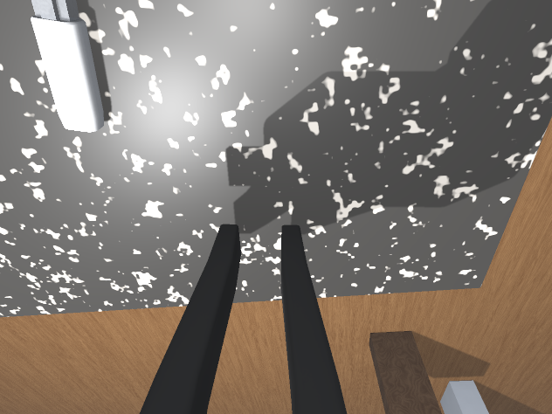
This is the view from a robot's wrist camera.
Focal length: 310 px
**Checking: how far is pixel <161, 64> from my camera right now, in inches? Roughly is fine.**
~5in

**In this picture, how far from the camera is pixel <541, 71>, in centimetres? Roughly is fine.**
~12cm

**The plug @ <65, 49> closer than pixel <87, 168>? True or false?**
true

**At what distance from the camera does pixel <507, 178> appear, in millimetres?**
~152mm

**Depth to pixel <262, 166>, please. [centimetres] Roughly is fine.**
~15cm

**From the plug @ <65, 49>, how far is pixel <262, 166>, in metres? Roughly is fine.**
~0.09m

